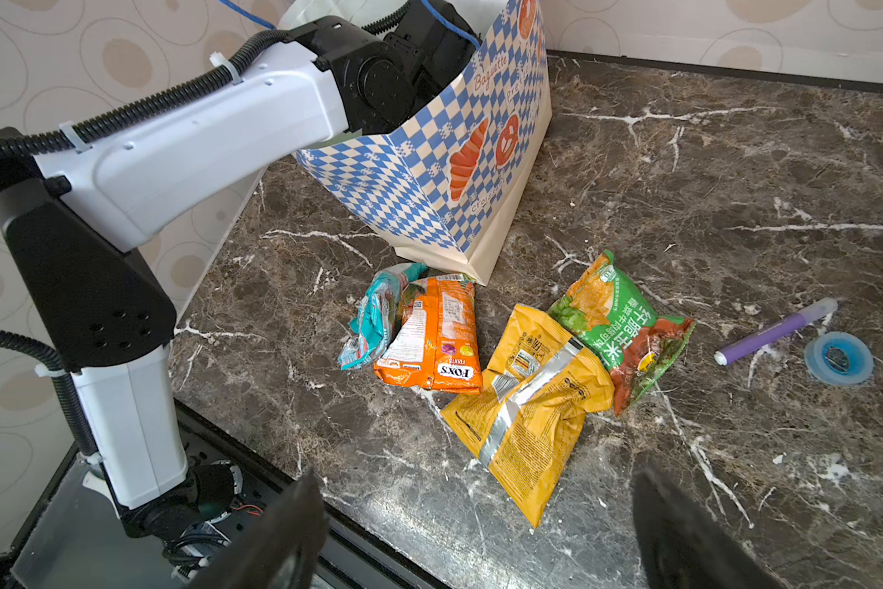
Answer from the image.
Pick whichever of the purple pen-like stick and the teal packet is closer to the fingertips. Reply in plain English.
The teal packet sits closer.
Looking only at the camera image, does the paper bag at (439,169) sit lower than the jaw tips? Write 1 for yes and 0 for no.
0.
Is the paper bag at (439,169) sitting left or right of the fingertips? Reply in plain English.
Easy: left.
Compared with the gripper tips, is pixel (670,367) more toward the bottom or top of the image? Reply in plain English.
Pixel (670,367) is nearer the top of the image than the gripper tips.
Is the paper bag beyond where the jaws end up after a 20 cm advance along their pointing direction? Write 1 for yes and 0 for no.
1
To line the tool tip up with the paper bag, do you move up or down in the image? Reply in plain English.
Needs to go up.
